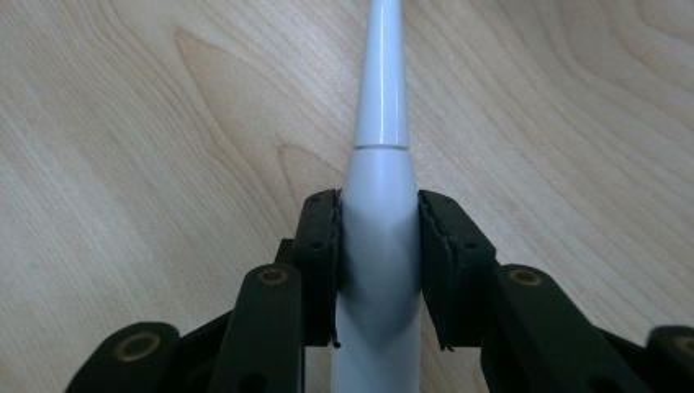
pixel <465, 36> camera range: 4.7in
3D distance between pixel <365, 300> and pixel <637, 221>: 3.7in
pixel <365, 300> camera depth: 3.5in
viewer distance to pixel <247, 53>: 4.9in
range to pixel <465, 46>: 4.7in
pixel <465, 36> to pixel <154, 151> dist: 4.5in
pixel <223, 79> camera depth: 4.9in
